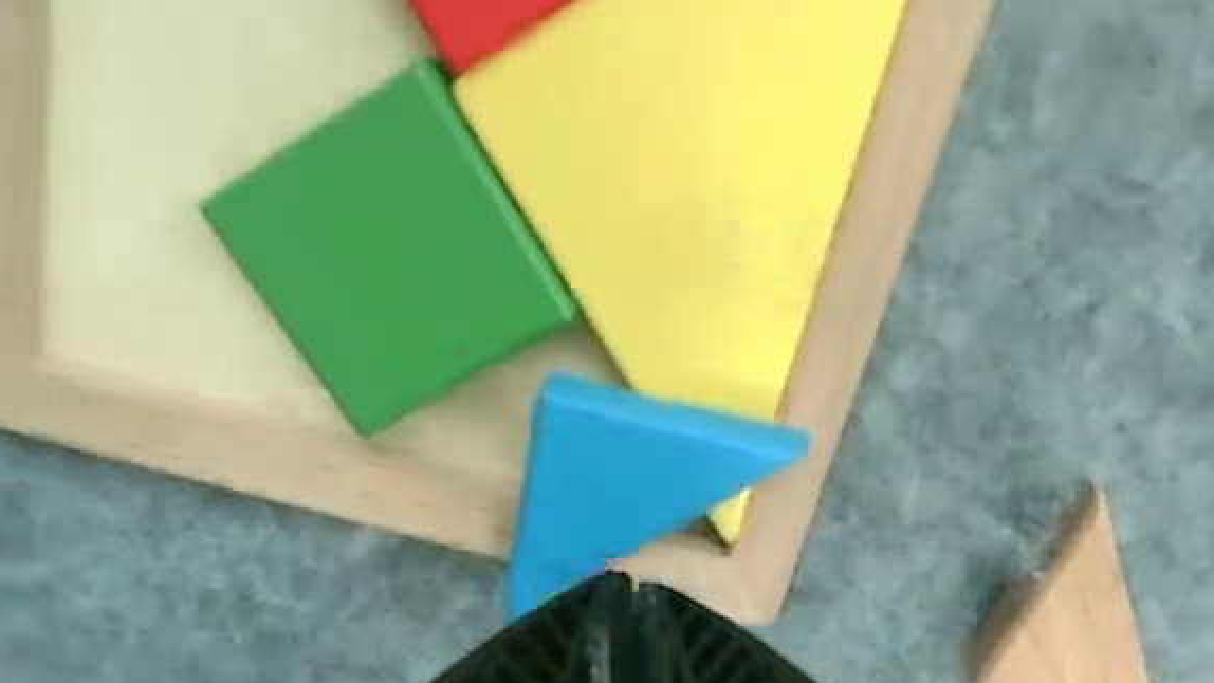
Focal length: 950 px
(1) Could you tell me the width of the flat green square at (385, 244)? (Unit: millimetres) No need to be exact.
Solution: ~35 mm.
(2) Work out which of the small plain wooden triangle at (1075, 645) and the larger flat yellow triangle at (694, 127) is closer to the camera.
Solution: The larger flat yellow triangle.
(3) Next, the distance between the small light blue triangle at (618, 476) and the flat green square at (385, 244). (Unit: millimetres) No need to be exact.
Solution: ~41 mm.
